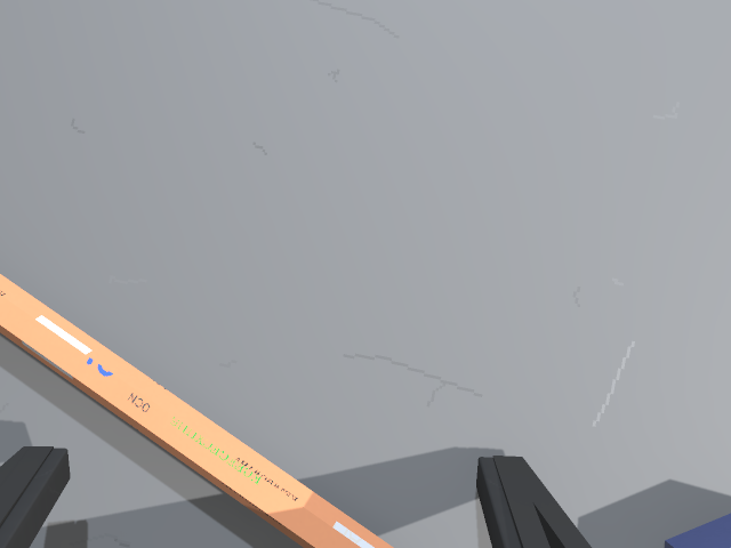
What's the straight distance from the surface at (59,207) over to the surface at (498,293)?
3.0in
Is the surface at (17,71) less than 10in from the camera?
Yep
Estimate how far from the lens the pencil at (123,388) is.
5.0in
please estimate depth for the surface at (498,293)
5.1in
